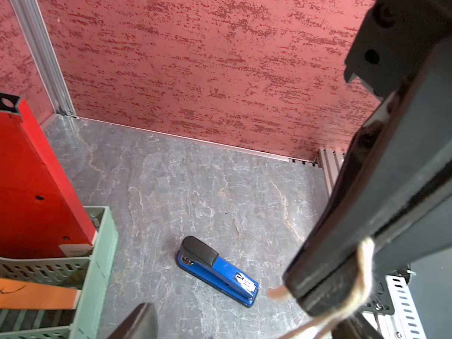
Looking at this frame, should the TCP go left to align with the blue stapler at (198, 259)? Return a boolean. True
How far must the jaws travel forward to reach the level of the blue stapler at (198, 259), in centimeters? 24.5 centimeters.
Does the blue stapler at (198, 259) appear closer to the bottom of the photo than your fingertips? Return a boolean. False.
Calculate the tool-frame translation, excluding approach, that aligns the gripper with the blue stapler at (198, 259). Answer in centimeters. 7.5 centimeters to the left, 21.8 centimeters down.
